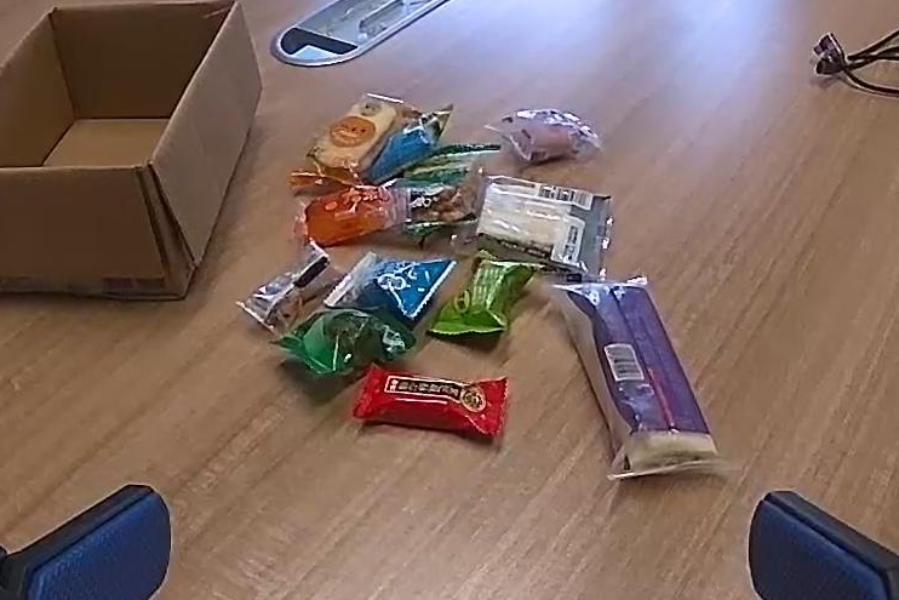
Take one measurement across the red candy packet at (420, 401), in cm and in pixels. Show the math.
True span ≈ 7.3 cm
Edge pixels: (358, 395), (504, 410)
Span in pixels = √((504 - 358)² + (410 - 395)²) = 147 px
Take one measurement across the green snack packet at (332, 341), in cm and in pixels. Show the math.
True span ≈ 7.2 cm
Edge pixels: (278, 341), (413, 341)
Span in pixels = 413 - 278 = 135 px
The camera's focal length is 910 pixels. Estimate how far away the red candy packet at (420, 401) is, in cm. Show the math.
Distance = focal length × true span / span in pixels = 910 × 7.3 / 147 = 45.2 cm
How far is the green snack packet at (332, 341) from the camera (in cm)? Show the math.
Distance = focal length × true span / span in pixels = 910 × 7.2 / 135 = 48.5 cm
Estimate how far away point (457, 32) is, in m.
0.755
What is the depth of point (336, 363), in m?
0.439
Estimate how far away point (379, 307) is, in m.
0.498
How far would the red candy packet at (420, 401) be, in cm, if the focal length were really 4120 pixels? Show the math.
Distance = focal length × true span / span in pixels = 4120 × 7.3 / 147 = 204.6 cm
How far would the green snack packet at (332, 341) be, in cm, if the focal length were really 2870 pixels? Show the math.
Distance = focal length × true span / span in pixels = 2870 × 7.2 / 135 = 153.1 cm
